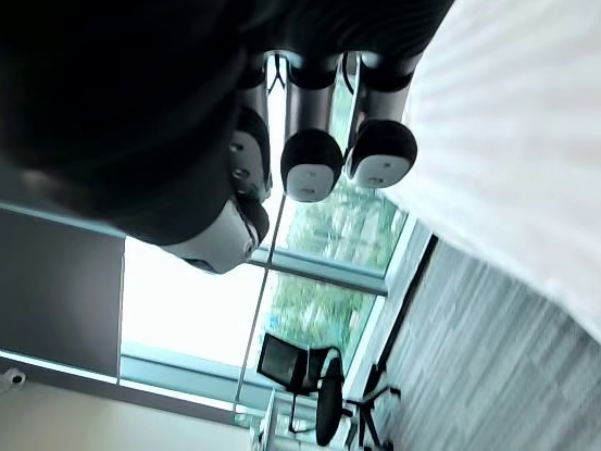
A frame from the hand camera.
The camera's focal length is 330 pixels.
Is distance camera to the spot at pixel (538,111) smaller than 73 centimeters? Yes
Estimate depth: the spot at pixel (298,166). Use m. 0.136 meters
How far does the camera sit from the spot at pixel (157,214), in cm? 8.1 centimeters
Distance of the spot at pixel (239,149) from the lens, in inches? 4.5 inches
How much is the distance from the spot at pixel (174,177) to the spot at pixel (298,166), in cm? 7.1 centimeters
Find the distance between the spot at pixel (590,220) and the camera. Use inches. 11.8 inches
